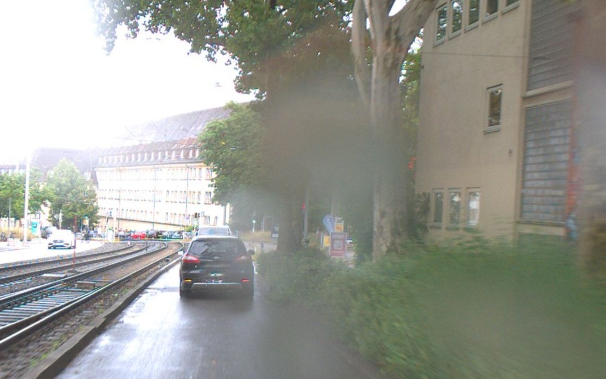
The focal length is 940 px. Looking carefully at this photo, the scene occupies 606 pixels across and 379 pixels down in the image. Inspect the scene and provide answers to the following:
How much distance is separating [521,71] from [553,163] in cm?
300

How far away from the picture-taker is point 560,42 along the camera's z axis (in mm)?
24220

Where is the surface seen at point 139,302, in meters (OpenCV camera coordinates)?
(-3.73, 2.46, 21.16)

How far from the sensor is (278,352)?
12.3m

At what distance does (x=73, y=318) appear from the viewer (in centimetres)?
1665

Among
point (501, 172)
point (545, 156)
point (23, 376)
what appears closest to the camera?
point (23, 376)

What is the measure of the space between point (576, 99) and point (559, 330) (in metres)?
12.4

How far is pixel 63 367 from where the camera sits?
1034 centimetres

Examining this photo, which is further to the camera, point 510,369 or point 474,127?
point 474,127

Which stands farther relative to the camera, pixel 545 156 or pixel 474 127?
pixel 474 127

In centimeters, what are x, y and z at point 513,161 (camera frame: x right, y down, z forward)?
(569, -71, 2613)

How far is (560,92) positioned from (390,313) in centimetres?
1567

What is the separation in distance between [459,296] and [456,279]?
1.16 feet

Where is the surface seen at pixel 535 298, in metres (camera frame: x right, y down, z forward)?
(1.76, 0.80, 7.29)

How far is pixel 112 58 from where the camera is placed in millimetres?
37542

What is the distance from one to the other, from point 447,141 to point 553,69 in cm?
718

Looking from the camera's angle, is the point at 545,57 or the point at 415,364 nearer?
the point at 415,364

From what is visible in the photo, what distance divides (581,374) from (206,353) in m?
7.65

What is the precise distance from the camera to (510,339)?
24.4 feet

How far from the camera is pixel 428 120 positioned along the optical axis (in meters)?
33.3

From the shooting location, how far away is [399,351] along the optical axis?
8128 mm

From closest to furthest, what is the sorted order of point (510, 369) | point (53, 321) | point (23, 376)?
point (510, 369)
point (23, 376)
point (53, 321)

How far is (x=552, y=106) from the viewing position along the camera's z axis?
2442 cm
